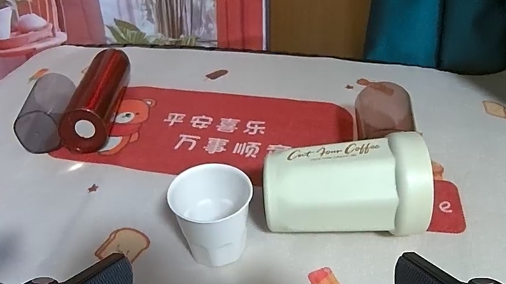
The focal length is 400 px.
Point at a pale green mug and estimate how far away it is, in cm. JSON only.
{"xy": [345, 186], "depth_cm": 30.9}
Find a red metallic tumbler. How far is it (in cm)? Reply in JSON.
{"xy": [97, 105], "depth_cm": 43.5}
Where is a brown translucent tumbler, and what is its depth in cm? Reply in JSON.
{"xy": [383, 110], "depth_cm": 42.8}
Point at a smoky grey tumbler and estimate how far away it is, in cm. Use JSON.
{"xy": [41, 119], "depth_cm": 41.6}
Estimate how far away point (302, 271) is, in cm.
32.3
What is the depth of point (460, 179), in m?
0.41
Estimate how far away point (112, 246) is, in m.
0.34
